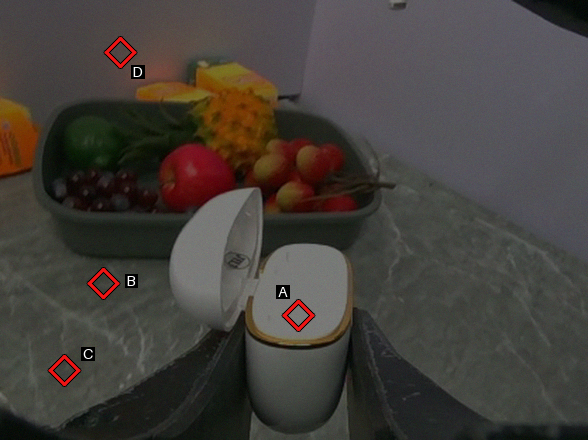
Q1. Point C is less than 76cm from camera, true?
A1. yes

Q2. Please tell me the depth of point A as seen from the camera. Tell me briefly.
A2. The depth is 11.5cm.

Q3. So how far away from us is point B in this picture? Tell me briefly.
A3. 51.6cm or so.

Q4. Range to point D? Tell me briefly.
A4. 74.6cm or so.

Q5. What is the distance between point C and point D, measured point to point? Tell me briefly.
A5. ~46.2cm

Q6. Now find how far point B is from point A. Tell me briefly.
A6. My estimate is 43.9cm.

